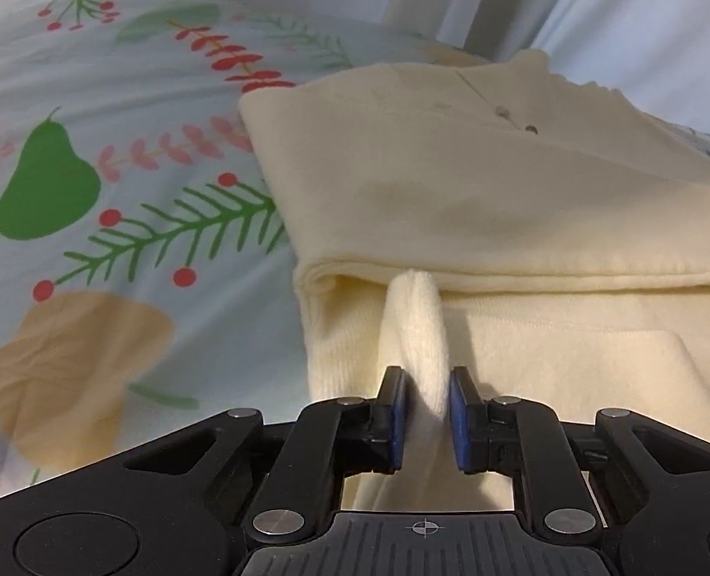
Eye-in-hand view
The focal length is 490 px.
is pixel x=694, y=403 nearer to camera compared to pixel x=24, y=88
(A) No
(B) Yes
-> (B)
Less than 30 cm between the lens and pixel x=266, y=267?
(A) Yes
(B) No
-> (A)
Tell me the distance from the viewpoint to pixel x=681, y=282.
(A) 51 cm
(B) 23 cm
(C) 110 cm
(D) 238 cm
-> (B)
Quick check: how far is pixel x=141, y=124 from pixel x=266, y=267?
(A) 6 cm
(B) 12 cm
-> (B)
